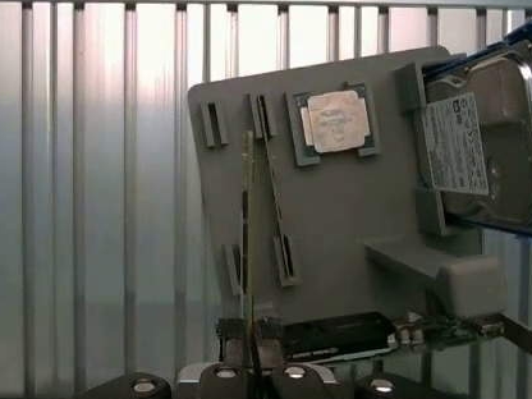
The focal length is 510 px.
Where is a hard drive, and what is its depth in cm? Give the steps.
Location: (504, 160)
Endpoints: (488, 51), (513, 231)
Size in pixels = √((513 - 488)² + (231 - 51)²) = 182 px
True size ≈ 10.3 cm
Distance from the camera = focal length × true size / size in pixels = 510 × 10.3 / 182 = 28.9 cm
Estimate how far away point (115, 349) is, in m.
0.394
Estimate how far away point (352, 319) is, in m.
0.357
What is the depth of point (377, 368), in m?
0.403
